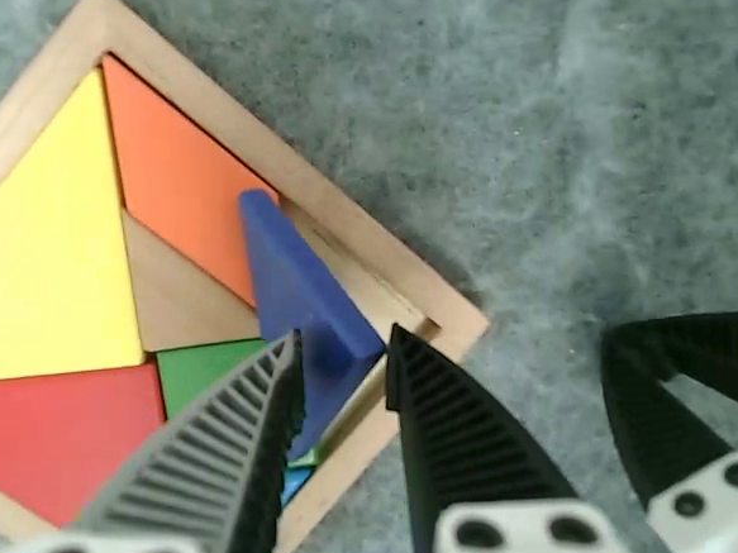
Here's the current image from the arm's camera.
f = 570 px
Looking through the camera, the spot at pixel [547, 397] is about 0.16 metres away.
Judging by eye, the spot at pixel [253, 285] is 0.14 metres from the camera.
Relative to the camera, the spot at pixel [243, 152] sits at a depth of 0.13 metres.
Relative to the camera, the spot at pixel [619, 365] sits at a depth of 0.15 metres.
The z-distance from the camera to the spot at pixel [715, 179] is 0.16 metres.
